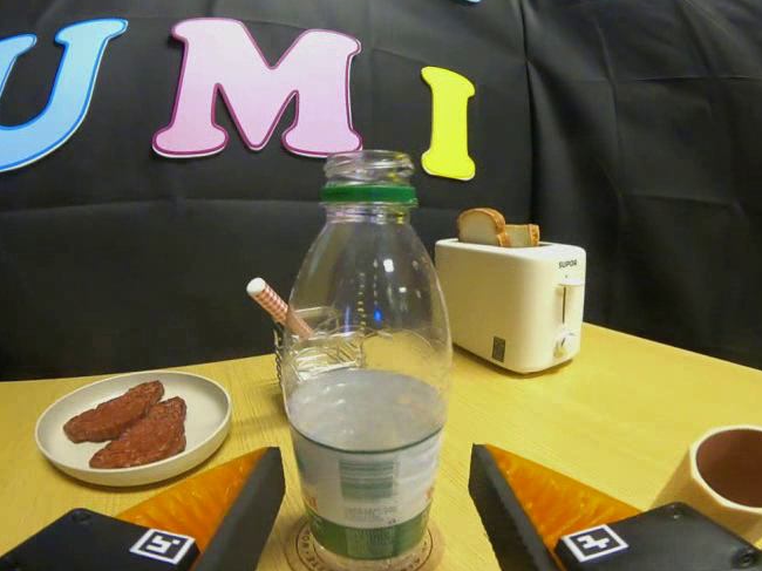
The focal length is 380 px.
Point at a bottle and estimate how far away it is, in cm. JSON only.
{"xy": [366, 373], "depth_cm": 11.4}
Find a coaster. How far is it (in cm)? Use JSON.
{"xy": [308, 566], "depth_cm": 15.1}
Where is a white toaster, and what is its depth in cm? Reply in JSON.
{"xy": [511, 289], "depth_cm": 40.9}
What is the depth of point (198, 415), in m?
0.32
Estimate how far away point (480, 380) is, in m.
0.42
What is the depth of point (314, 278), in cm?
11.7
